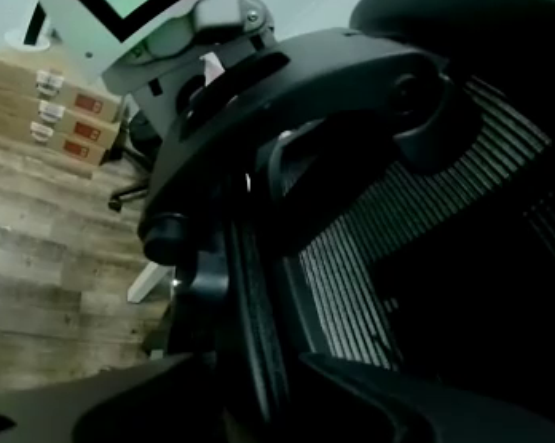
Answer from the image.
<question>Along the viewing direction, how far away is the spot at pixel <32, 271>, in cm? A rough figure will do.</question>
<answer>62 cm</answer>
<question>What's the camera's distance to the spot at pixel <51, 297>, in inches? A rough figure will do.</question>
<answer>25 in</answer>
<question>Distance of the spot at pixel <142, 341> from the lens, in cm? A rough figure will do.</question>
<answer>80 cm</answer>
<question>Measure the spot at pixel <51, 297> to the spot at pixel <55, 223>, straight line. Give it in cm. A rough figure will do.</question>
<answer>32 cm</answer>
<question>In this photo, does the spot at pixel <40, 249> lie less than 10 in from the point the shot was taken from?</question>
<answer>No</answer>
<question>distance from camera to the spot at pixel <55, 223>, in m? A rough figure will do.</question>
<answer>0.77 m</answer>
